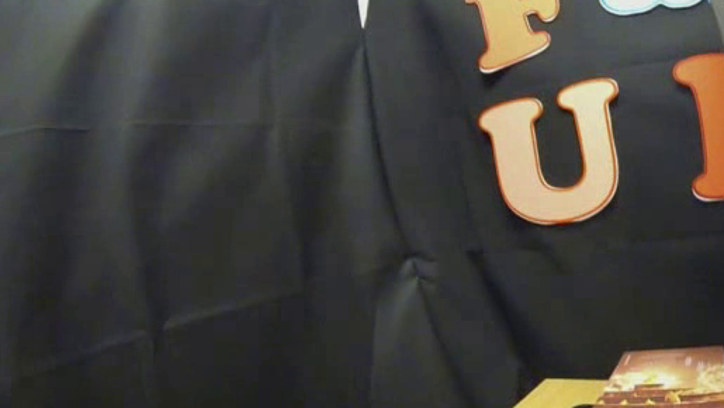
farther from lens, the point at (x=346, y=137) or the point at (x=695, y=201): the point at (x=346, y=137)
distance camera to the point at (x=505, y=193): 89.0 cm
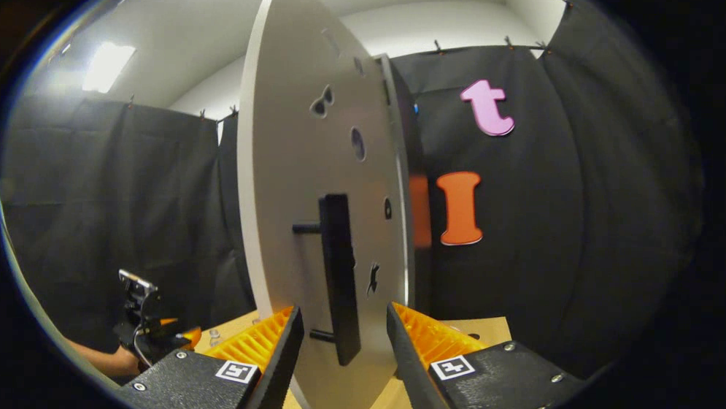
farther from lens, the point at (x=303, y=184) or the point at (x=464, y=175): the point at (x=464, y=175)
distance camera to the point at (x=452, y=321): 67.2 cm
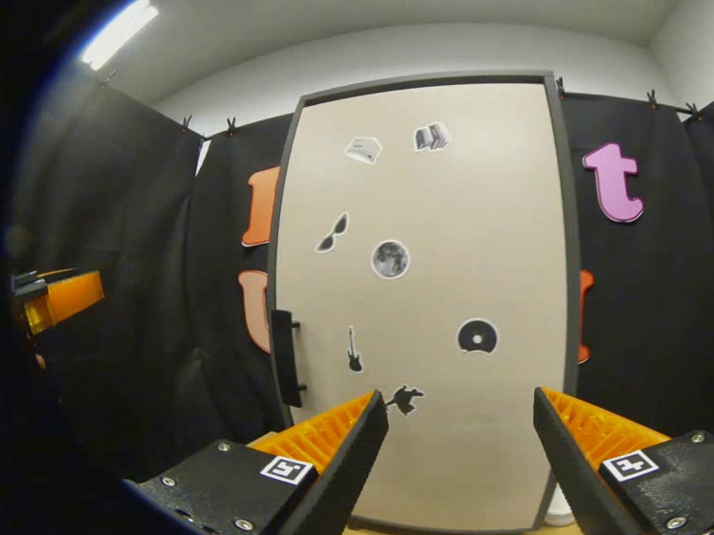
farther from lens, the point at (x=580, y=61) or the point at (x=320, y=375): the point at (x=580, y=61)
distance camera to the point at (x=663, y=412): 45.9 cm
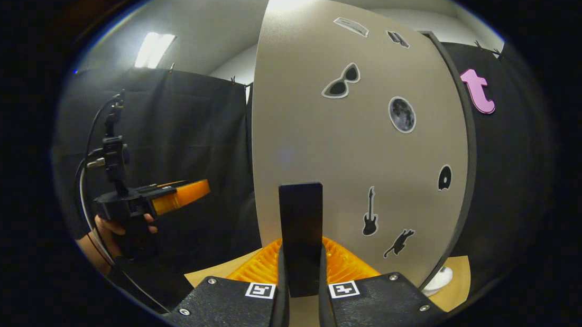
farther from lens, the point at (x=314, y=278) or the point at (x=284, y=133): the point at (x=284, y=133)
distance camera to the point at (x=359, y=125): 15.5 cm
